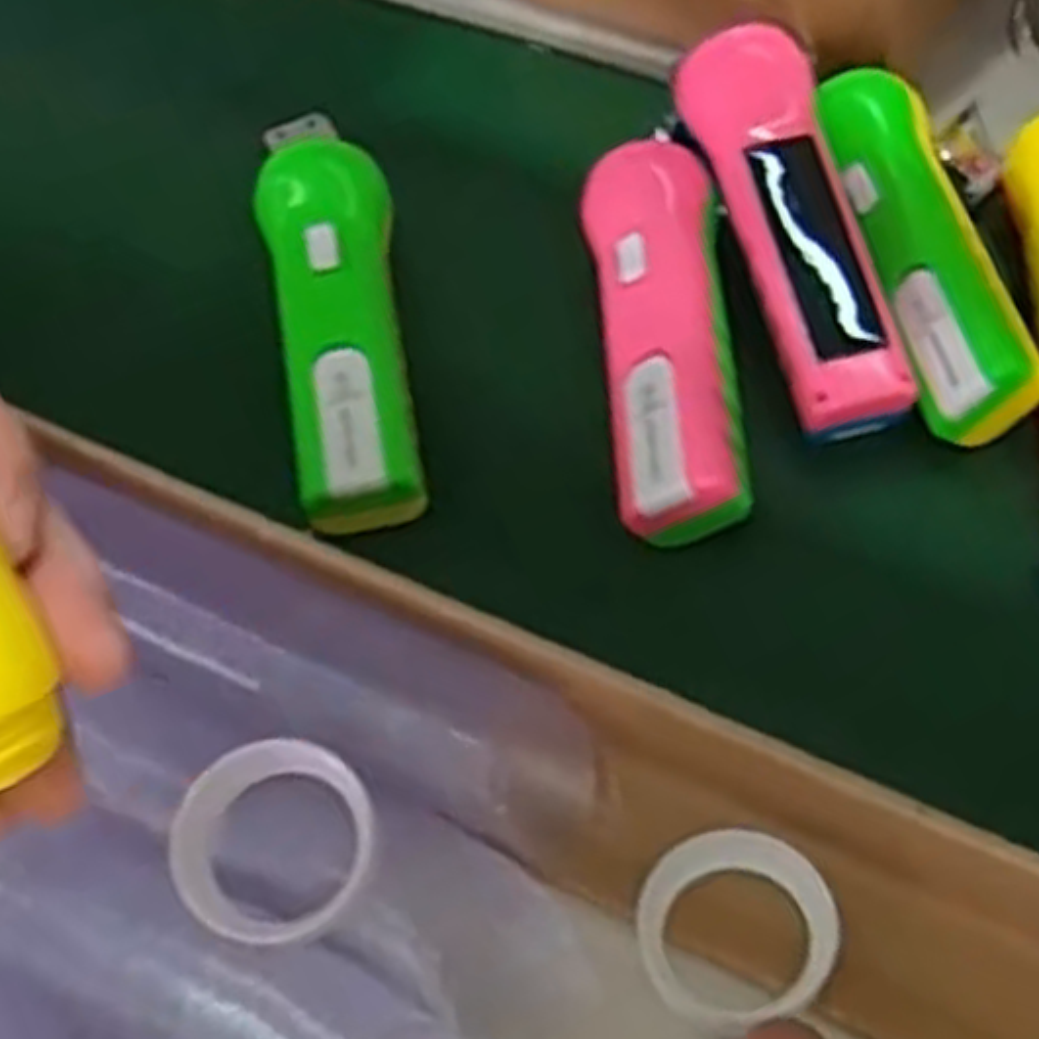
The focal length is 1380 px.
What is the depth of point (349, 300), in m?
0.49
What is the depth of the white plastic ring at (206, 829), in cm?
38.1
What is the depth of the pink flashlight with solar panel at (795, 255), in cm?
51.0
